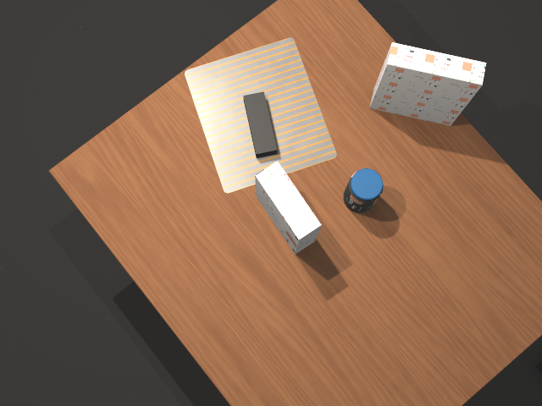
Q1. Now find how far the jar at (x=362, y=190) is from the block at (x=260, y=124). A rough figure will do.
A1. About 1 foot

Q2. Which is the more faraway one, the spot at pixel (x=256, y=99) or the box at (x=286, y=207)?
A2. The spot at pixel (x=256, y=99)

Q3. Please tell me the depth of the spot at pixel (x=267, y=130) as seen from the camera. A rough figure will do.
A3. About 6 feet

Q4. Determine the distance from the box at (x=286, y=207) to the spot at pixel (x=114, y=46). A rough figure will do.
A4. About 4 feet

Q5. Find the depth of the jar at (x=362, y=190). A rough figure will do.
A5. About 5 feet

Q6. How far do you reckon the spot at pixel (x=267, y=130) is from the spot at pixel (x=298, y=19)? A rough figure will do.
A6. About 1 foot

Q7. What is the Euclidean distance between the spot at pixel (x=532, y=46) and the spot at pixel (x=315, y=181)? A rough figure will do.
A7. About 4 feet

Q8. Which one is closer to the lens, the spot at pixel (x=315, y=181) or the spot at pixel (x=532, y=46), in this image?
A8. The spot at pixel (x=315, y=181)

